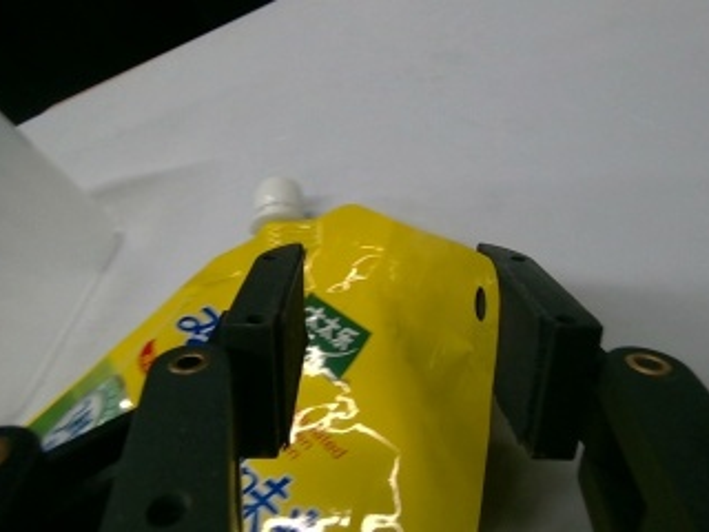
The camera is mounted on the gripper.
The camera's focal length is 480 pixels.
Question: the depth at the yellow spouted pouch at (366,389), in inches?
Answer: 5.0 in

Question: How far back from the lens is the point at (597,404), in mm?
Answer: 72 mm

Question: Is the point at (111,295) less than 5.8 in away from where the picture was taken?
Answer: No

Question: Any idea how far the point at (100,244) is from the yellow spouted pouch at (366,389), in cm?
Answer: 20.7 cm

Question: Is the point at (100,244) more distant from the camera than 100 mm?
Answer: Yes

